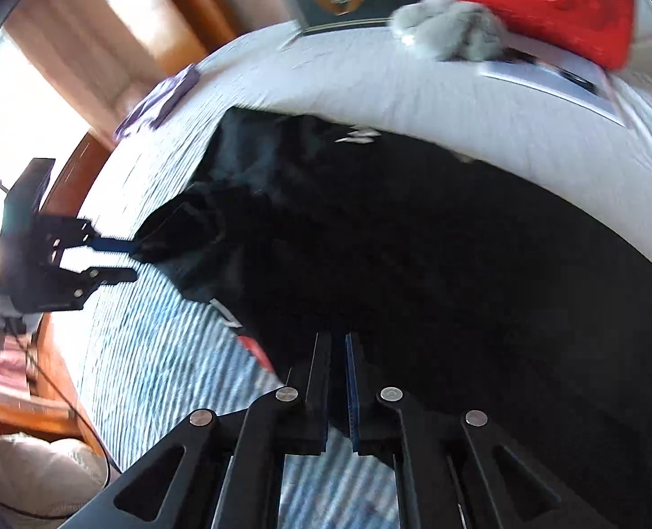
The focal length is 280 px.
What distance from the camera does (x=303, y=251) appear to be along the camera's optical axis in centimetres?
17.9

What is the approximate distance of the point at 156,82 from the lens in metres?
0.958

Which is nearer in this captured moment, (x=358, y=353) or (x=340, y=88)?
(x=358, y=353)

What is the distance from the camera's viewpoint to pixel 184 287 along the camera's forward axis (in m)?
0.192

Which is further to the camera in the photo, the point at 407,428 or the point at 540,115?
the point at 540,115

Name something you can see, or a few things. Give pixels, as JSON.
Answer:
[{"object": "red bear-shaped case", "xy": [539, 4]}, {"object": "paper sheet", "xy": [558, 81]}]

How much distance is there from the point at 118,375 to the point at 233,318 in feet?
0.617

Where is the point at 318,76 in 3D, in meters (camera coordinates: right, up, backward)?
(-0.012, 0.239, -0.294)

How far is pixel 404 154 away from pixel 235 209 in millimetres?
133

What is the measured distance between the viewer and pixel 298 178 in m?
0.202

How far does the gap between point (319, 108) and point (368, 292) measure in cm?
21.3

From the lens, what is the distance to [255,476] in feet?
0.151

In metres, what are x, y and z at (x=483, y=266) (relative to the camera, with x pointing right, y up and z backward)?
(0.090, -0.001, -0.141)

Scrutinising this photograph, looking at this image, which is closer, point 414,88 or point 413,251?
point 413,251

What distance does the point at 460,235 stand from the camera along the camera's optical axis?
0.504ft

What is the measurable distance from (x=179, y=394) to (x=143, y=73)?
150.2 centimetres

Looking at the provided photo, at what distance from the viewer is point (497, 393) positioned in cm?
11.2

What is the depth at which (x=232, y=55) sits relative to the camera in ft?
1.541
